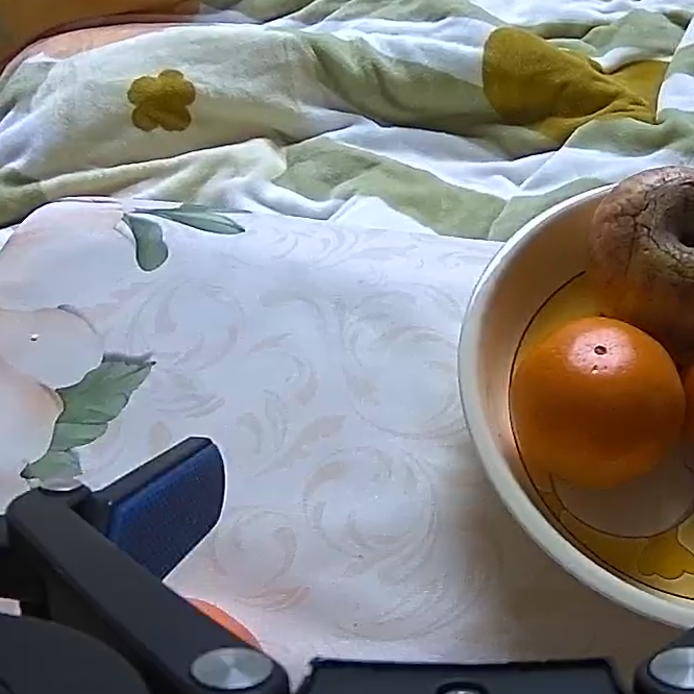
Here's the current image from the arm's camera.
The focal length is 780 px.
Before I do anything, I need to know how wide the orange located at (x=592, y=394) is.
Something like 5.7 cm.

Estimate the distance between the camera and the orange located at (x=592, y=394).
I'd say 23.8 cm.

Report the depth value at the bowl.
Around 25.0 cm.

